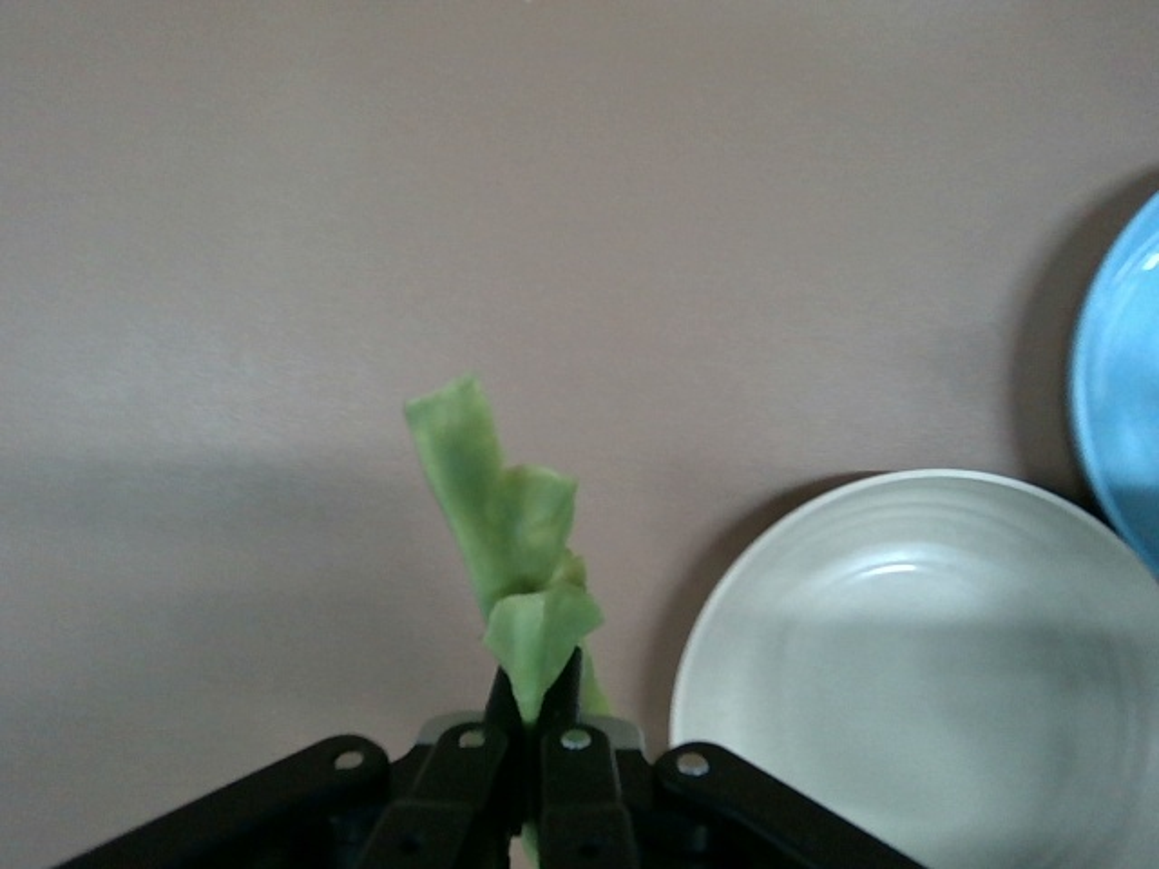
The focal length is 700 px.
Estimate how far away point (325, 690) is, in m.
0.29
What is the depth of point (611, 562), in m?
0.28
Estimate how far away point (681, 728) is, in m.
0.26
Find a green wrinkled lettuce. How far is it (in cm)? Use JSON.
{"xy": [509, 515], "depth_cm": 14.1}
